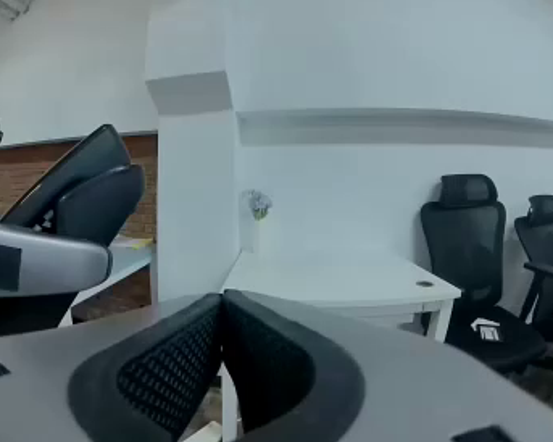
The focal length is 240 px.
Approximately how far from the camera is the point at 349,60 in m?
1.064

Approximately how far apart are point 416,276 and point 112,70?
75.21 inches

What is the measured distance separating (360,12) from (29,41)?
251.8 cm

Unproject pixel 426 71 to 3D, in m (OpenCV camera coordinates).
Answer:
(0.831, -0.735, 1.075)

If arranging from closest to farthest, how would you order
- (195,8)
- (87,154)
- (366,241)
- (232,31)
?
(87,154)
(195,8)
(232,31)
(366,241)

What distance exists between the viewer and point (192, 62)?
0.887m

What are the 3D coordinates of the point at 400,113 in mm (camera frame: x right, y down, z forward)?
(684, -539, 1187)

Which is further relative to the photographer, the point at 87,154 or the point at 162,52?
the point at 162,52

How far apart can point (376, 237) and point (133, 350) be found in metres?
1.406

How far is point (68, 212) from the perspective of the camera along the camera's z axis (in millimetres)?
107

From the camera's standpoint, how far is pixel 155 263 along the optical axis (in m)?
1.299

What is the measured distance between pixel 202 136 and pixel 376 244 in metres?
1.079

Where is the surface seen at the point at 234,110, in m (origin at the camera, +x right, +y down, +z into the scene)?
(-0.194, -0.535, 1.089)

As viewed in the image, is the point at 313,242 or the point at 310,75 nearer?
the point at 310,75

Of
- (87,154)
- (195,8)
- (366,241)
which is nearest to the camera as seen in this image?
(87,154)

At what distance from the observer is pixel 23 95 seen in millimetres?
1066

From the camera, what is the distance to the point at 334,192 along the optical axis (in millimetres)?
1309

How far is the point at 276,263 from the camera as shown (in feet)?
3.675

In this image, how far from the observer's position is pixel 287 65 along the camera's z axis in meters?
1.062

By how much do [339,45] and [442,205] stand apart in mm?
1002

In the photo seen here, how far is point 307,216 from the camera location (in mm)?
1322

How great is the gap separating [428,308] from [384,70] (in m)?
1.077

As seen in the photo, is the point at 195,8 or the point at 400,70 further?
the point at 400,70
